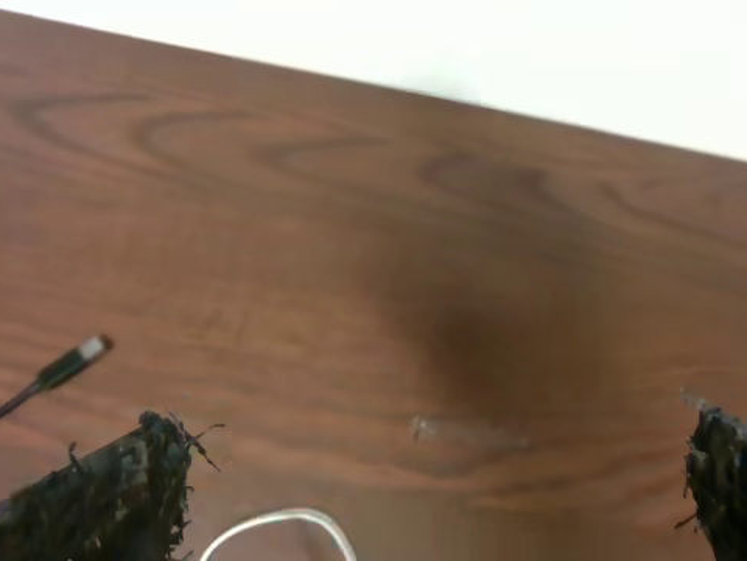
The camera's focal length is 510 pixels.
The sideways correction needed to align the end effector with the black plug at (x=81, y=357) is 22.7cm to the left.
